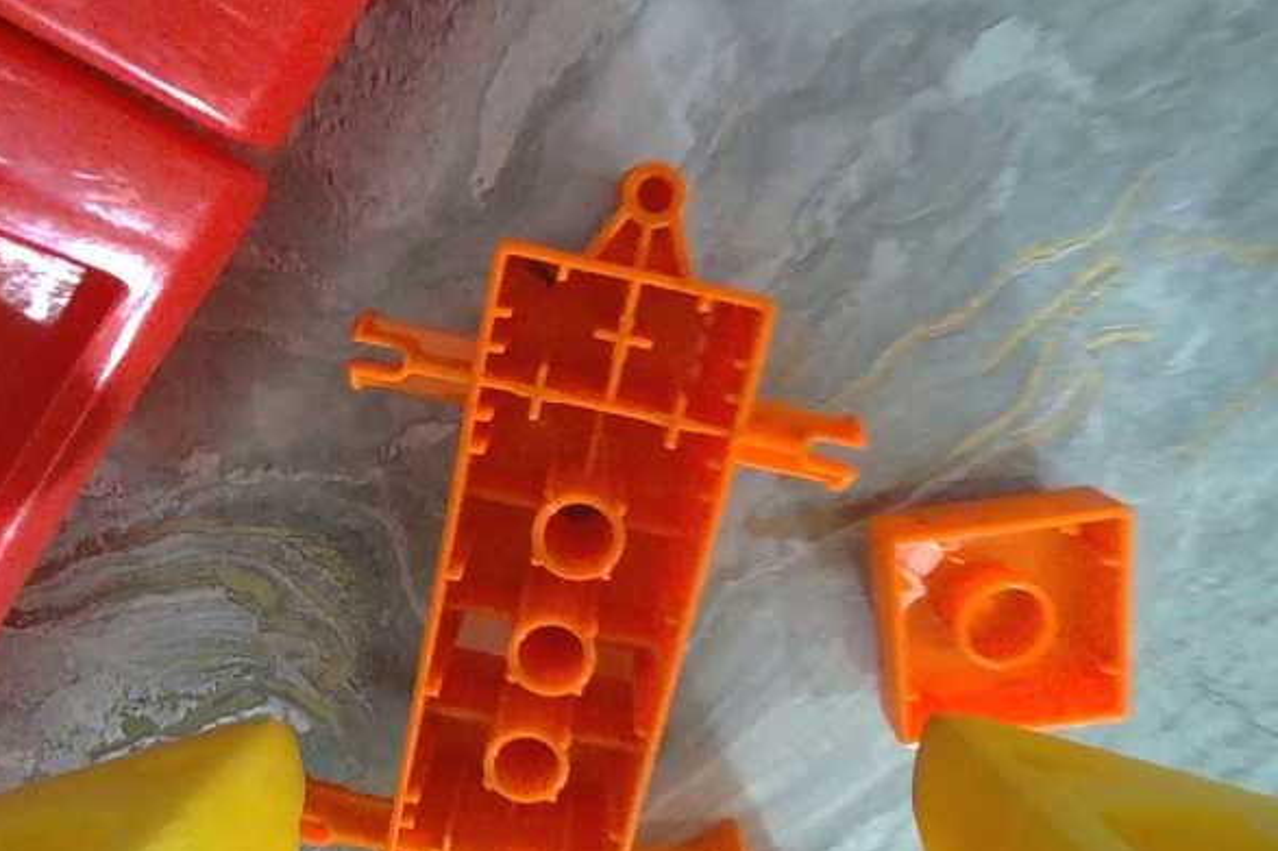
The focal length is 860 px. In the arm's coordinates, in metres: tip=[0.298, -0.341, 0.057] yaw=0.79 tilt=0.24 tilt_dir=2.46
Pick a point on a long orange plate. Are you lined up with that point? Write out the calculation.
Long orange plate: at (582, 621)
Spot straight below the gripper: (606, 690)
Error right in the picture ≈ -0.003 m
Error up in the picture ≈ 0.011 m
Picture right, in the arm's axes = (cos(yaw), sin(yaw)) = (cos(0.79), sin(0.79)) = (0.704, 0.710)
Picture up, in the arm's axes = (-sin(yaw), cos(yaw)) = (-0.710, 0.704)
Move = error right × picture right + error up × picture up = -0.003 × (0.704, 0.710) + 0.011 × (-0.710, 0.704) = (-0.010, 0.006) m
Goal = tip + move = (0.298, -0.341) + (-0.010, 0.006) = (0.288, -0.335) m
Distance to move = √((-0.010)² + 0.006²) = 0.012 m
Lined up (within 0.02 m)? 0.012 < 0.02, so yes
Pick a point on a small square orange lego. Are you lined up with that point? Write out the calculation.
Small square orange lego: at (1006, 621)
Spot straight below the gripper: (606, 690)
Error right in the picture ≈ 0.055 m
Error up in the picture ≈ 0.005 m
Picture right, in the arm's axes = (cos(yaw), sin(yaw)) = (cos(0.79), sin(0.79)) = (0.704, 0.710)
Picture up, in the arm's axes = (-sin(yaw), cos(yaw)) = (-0.710, 0.704)
Move = error right × picture right + error up × picture up = 0.055 × (0.704, 0.710) + 0.005 × (-0.710, 0.704) = (0.035, 0.043) m
Goal = tip + move = (0.298, -0.341) + (0.035, 0.043) = (0.333, -0.298) m
Distance to move = √(0.035² + 0.043²) = 0.055 m
Lined up (within 0.02 m)? 0.055 ≥ 0.02, so no
